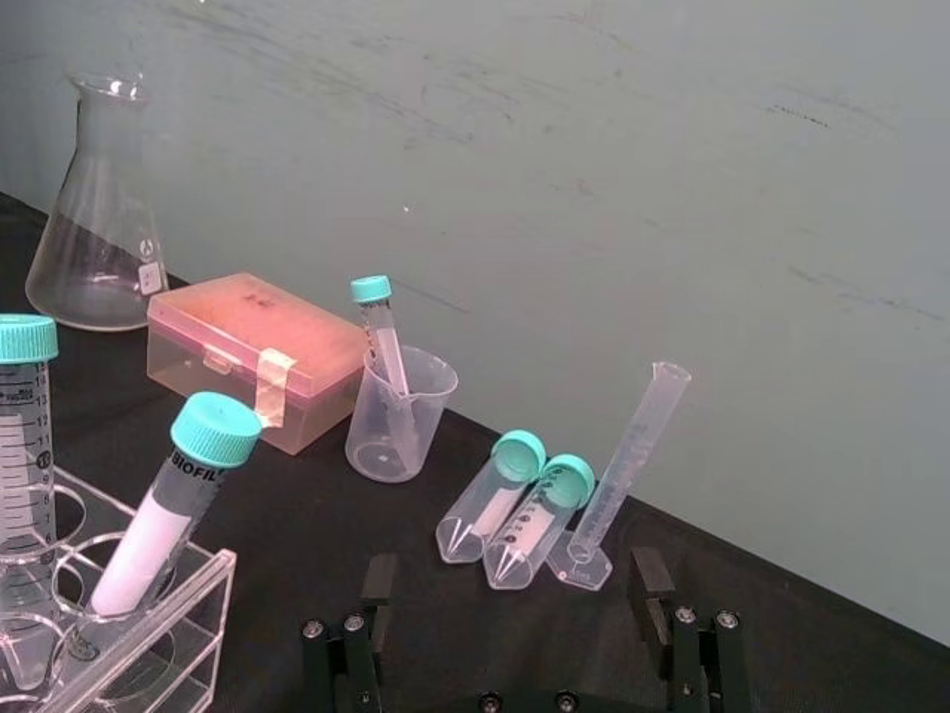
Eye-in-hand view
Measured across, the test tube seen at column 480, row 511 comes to 1.2 in.
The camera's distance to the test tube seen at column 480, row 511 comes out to 13.9 in.
